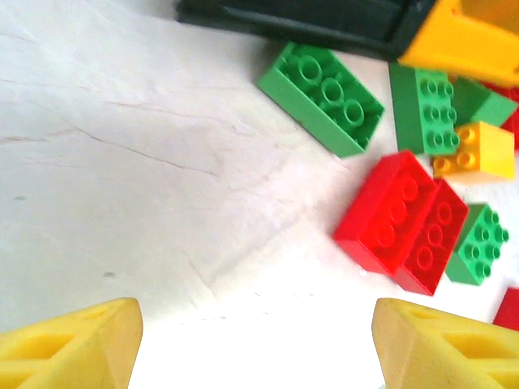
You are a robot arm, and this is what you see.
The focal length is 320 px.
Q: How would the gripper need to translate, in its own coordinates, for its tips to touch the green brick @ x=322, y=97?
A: 0.03 metres right, then 0.05 metres up, then 0.09 metres forward
